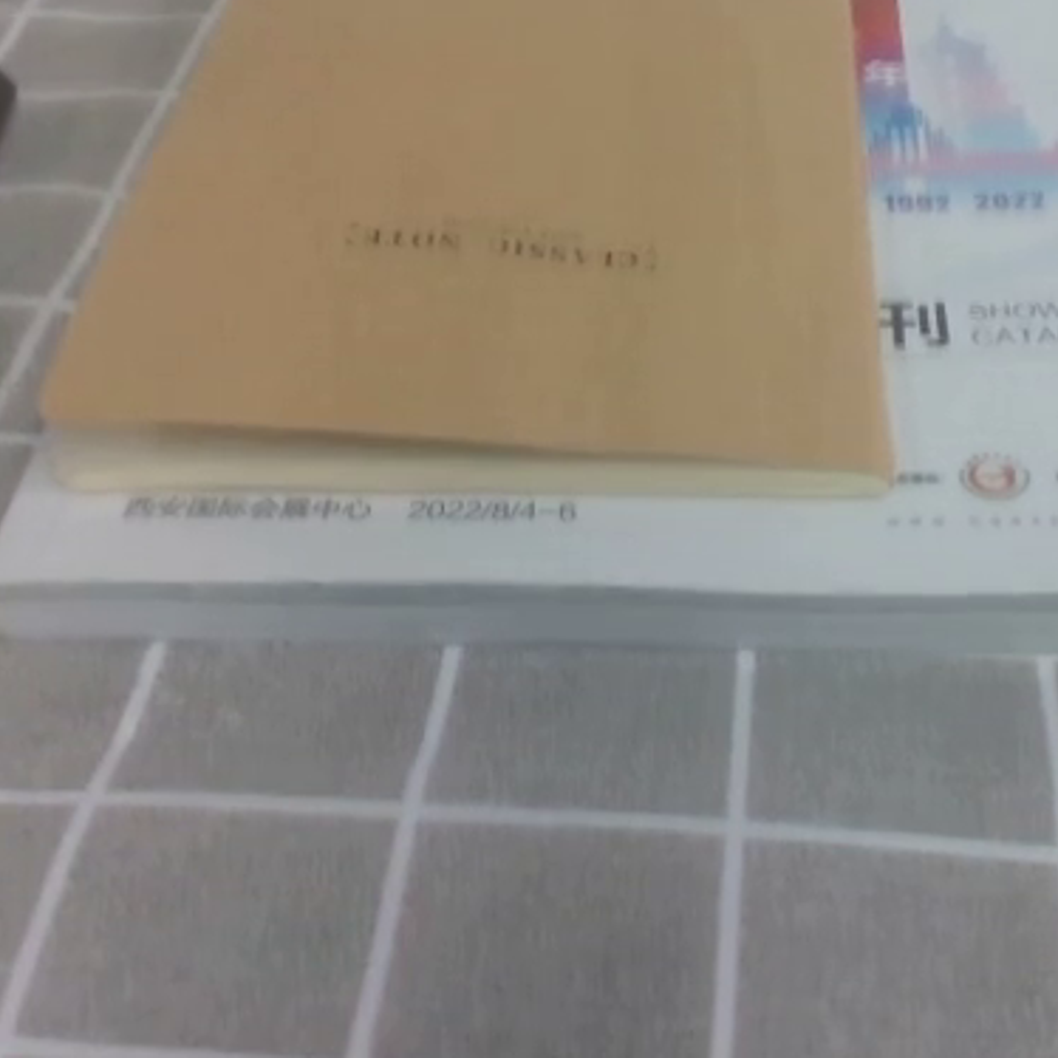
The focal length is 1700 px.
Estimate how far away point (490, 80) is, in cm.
36.8
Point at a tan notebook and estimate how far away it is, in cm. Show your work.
Location: (499, 210)
Edge pixels: (141, 182), (860, 188)
Size in pixels = √((860 - 141)² + (188 - 182)²) = 719 px
True size ≈ 14.2 cm
Depth = focal length × true size / size in pixels = 1700 × 14.2 / 719 = 33.6 cm
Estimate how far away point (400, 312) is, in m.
0.308
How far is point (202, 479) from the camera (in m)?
0.291
